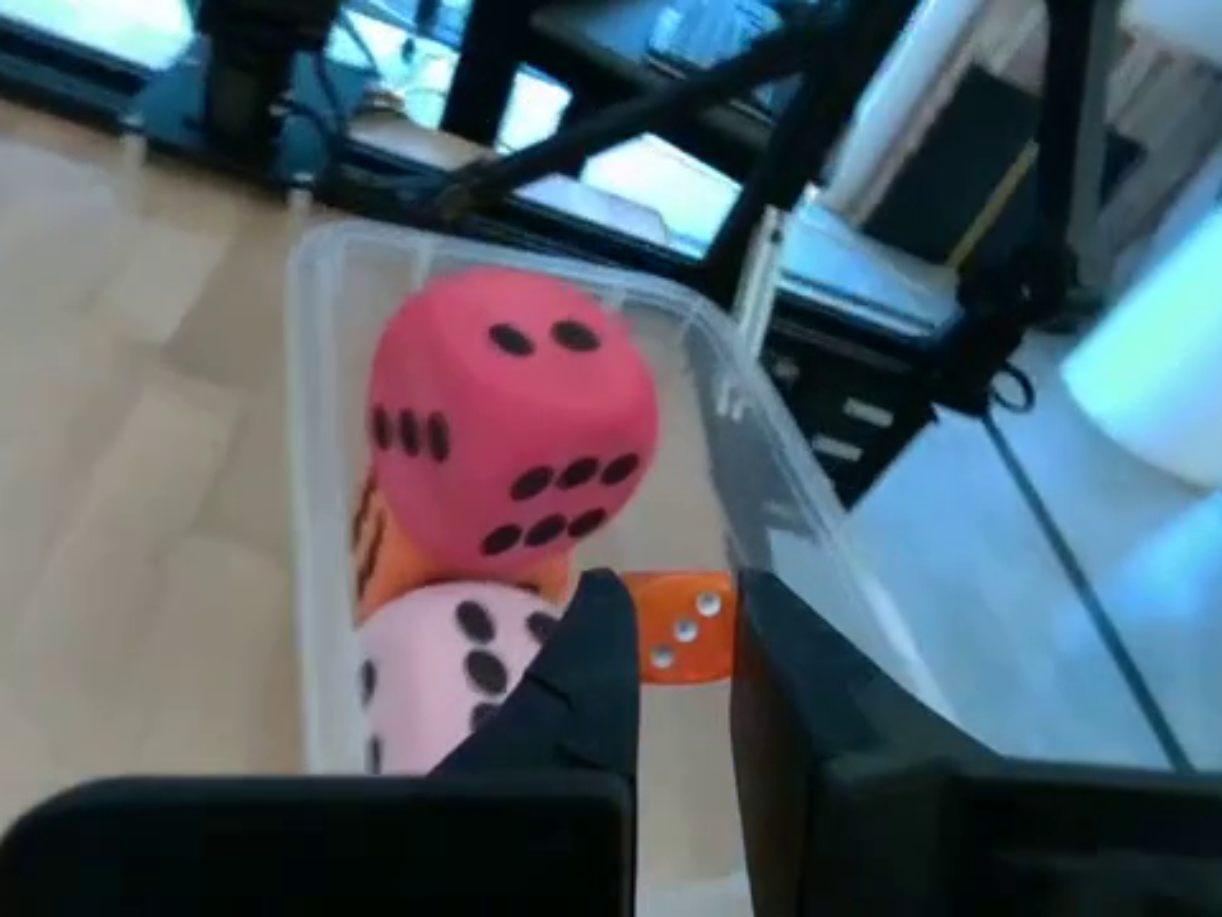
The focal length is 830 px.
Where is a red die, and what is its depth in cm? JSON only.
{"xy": [512, 398], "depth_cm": 25.3}
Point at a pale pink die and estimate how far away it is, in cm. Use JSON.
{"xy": [451, 638], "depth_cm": 27.2}
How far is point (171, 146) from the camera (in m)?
0.54
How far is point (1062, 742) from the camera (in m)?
1.64
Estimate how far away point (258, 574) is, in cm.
37.1
